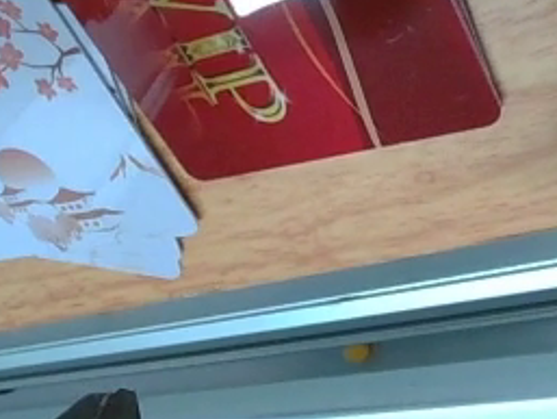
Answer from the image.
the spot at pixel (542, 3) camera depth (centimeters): 10.0
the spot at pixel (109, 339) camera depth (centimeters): 21.5
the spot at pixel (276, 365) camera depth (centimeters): 19.6
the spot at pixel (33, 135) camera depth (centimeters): 14.7
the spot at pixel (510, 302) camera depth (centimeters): 16.4
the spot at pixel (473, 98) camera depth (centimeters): 11.3
